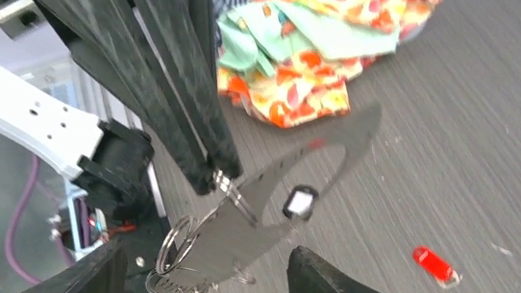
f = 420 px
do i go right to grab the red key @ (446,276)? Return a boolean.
True
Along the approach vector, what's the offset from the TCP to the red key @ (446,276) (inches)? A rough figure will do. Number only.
6
